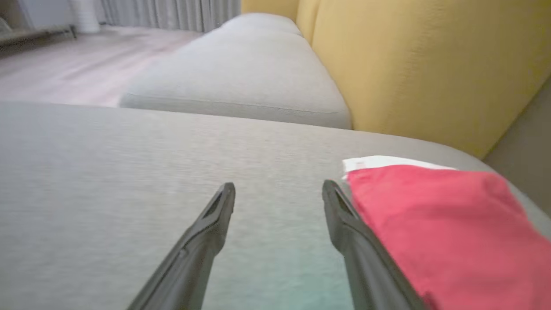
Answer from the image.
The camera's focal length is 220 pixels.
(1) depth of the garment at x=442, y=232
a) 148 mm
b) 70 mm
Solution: a
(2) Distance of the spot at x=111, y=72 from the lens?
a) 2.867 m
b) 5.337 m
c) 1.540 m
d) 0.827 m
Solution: c
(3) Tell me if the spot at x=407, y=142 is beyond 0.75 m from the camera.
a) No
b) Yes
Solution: a
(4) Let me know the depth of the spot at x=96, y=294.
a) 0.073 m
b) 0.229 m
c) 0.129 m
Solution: c
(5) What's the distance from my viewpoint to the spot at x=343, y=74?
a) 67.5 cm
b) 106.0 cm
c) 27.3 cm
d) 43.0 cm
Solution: a
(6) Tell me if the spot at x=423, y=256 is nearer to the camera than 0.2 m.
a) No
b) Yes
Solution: b
